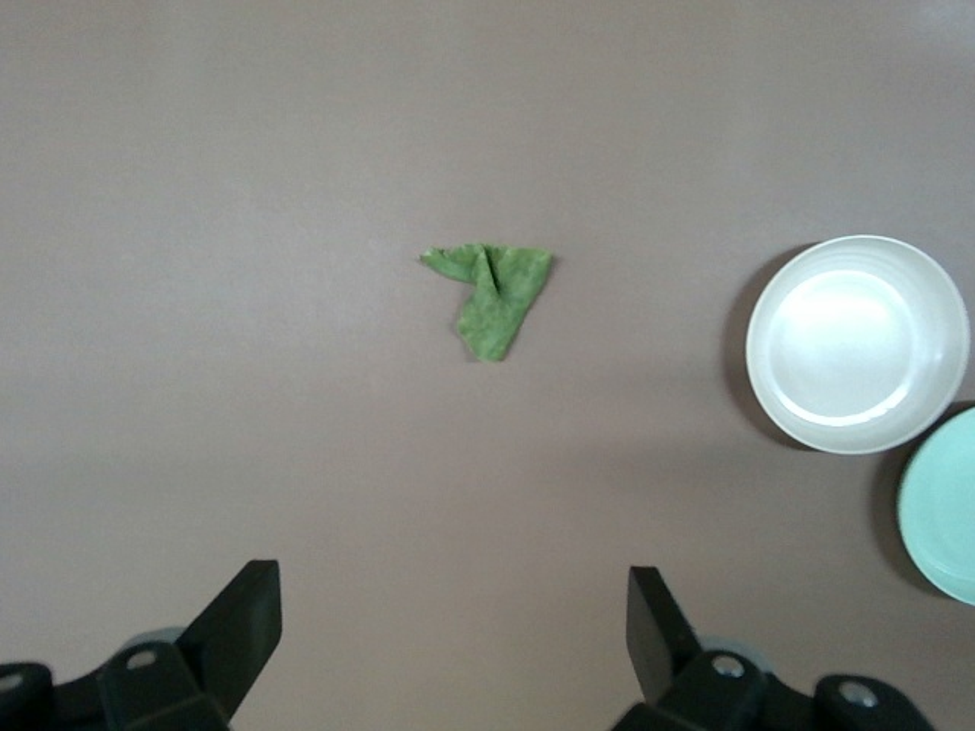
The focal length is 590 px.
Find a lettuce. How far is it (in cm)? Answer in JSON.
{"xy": [494, 293], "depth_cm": 54.1}
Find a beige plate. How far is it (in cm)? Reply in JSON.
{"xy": [856, 343], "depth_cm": 54.6}
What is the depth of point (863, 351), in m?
0.546
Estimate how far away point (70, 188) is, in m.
0.551
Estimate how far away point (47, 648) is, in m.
0.590
